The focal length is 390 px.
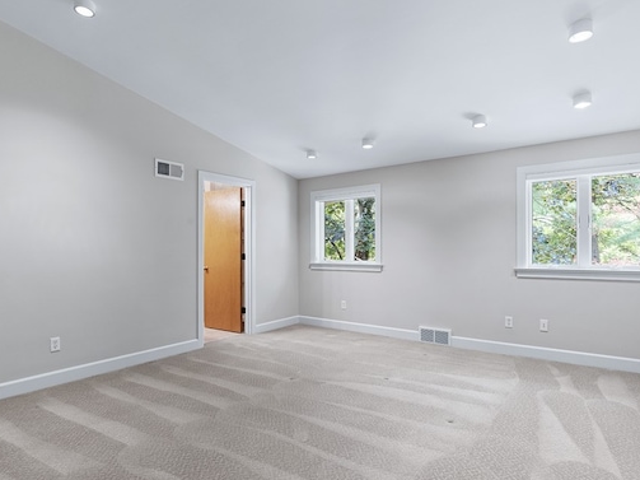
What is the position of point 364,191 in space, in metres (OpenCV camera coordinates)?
(0.64, -0.70, 5.74)

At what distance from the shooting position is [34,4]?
2947mm

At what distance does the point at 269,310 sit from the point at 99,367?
2.50 m

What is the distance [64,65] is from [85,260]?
1.79 meters

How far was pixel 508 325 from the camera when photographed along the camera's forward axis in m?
4.51

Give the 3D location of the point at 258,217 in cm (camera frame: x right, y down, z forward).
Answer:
(-89, -33, 566)

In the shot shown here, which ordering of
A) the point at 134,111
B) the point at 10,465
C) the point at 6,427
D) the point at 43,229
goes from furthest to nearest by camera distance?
the point at 134,111 → the point at 43,229 → the point at 6,427 → the point at 10,465

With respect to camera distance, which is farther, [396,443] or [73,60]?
[73,60]

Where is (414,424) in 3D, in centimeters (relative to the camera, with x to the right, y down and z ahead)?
(64, 127, 267)

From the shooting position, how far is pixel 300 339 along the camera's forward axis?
17.0 ft

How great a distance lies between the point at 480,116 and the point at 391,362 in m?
2.63

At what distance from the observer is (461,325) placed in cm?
482

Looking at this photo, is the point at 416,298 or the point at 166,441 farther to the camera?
the point at 416,298

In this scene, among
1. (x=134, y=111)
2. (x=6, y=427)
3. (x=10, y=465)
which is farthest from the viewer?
(x=134, y=111)

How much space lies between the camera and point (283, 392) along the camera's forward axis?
3259 mm

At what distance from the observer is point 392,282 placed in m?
5.38

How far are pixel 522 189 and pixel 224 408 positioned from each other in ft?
12.6

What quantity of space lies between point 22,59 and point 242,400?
3404mm

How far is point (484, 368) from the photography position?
155 inches

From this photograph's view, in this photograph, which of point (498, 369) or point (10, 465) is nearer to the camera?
point (10, 465)

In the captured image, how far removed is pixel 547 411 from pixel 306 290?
12.8 ft

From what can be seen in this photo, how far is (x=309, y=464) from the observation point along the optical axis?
7.10ft

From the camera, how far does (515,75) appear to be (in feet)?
10.3
